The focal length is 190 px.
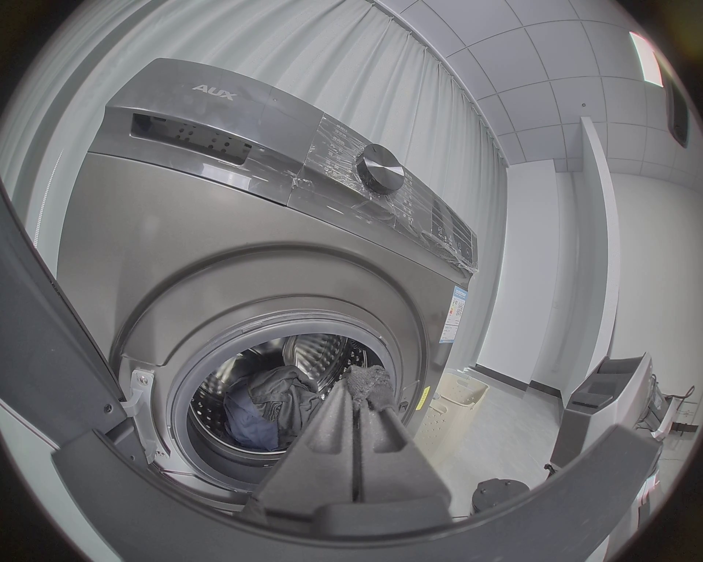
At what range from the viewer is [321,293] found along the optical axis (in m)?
0.200

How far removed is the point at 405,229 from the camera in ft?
0.747

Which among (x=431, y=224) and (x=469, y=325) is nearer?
(x=431, y=224)

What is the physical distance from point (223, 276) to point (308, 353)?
0.398 metres

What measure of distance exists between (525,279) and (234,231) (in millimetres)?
2680

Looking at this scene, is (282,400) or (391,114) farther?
(391,114)

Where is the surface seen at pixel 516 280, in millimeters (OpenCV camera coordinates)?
(1970, 8, 1835)

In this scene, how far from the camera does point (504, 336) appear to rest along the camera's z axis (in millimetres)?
1812

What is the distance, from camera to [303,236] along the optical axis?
169 millimetres

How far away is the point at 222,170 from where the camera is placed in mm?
123

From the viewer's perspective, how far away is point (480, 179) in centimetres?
151.6

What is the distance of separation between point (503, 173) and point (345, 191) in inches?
124.80

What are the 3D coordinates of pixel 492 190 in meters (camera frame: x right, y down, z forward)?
(1.574, -1.006, 1.707)

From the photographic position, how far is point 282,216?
0.156 meters

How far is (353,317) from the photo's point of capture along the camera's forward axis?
0.732 feet

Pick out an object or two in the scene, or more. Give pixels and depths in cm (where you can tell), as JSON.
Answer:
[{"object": "tiled ceiling", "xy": [556, 81]}, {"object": "white wall", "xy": [527, 277], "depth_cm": 173.5}]

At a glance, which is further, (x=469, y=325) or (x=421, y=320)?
(x=469, y=325)

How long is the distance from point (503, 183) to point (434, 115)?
1707 millimetres
